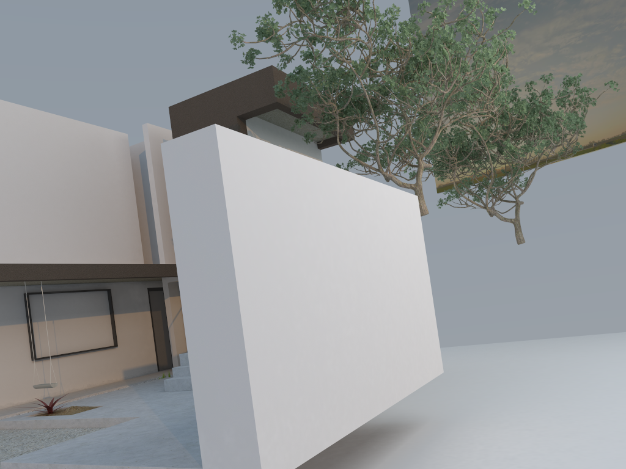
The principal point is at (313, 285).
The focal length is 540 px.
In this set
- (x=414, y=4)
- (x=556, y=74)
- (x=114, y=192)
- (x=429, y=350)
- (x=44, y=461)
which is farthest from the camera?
(x=414, y=4)

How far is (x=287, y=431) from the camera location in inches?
146

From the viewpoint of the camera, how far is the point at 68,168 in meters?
11.5

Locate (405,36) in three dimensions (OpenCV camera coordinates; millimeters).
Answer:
(1283, -3478, 7528)

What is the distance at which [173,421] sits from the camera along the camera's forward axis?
18.4 ft

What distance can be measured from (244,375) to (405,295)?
318cm

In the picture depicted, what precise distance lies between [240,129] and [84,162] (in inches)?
145

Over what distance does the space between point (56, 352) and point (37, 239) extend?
2.25 meters

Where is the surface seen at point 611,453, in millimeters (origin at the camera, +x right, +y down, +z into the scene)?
(2772, 1564, 5021)

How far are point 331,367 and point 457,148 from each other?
35.1 ft

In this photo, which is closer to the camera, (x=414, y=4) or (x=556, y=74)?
(x=556, y=74)

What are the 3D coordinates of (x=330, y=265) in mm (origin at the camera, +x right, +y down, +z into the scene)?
(150, -168, 4651)

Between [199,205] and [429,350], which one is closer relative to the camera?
[199,205]

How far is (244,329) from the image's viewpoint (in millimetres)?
3461

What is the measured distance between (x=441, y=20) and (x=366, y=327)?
5060mm

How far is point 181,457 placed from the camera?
403 centimetres

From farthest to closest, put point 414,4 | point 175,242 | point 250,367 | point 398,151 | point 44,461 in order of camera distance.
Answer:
point 414,4, point 398,151, point 44,461, point 175,242, point 250,367

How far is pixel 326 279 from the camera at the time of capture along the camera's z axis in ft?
15.0

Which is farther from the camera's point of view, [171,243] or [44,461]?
[171,243]

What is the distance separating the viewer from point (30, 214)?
34.7 ft

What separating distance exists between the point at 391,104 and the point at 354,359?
16.8 feet

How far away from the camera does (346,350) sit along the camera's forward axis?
4.70 metres

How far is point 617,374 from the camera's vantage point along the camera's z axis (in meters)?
8.54
